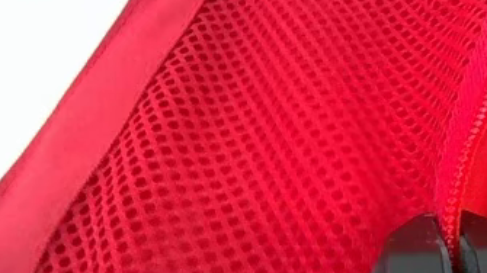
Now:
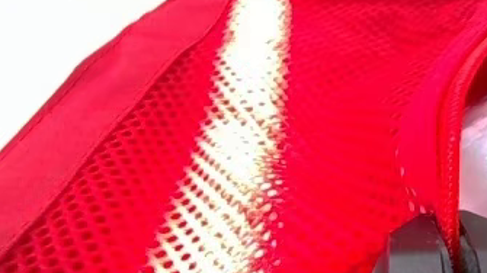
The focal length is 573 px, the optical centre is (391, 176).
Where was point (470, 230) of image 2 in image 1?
on the gripper
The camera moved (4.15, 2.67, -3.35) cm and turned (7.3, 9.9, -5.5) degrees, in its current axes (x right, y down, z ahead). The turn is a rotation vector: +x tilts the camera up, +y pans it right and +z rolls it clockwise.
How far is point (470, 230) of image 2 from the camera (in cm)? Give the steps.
In image 1: it moves with the camera, so can't triangulate
Depth ≈ 8.3 cm
